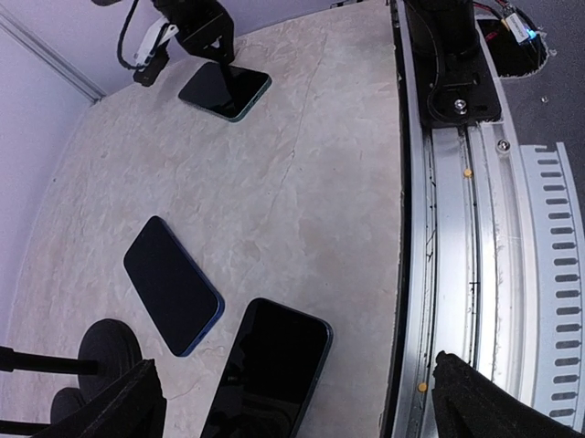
In the photo, is the blue-rimmed phone seen at (175, 296) further right or further left than the black slab phone seen at (275, 366)?
Answer: left
The black slab phone seen at (275, 366) is the goal: which vertical direction on screen gets the blue-rimmed phone seen at (175, 296) there?
Answer: down
